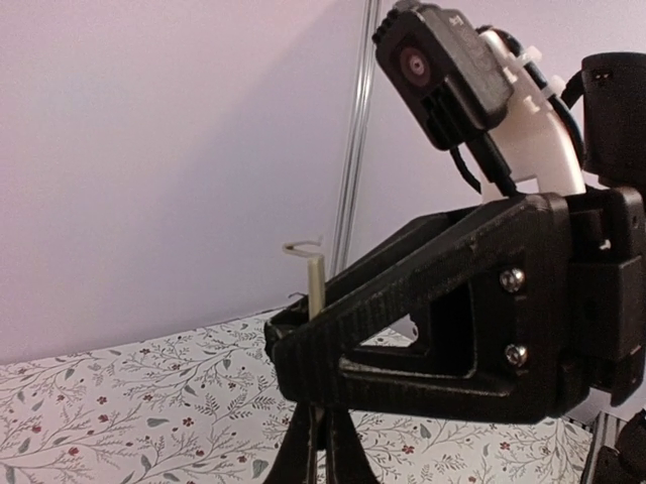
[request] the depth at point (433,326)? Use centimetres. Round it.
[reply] 11 centimetres.
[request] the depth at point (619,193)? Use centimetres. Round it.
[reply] 7 centimetres.
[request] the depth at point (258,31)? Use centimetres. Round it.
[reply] 59 centimetres.
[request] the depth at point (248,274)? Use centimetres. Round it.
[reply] 75 centimetres.
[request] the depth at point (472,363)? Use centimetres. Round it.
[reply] 9 centimetres.
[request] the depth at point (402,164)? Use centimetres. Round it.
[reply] 78 centimetres.
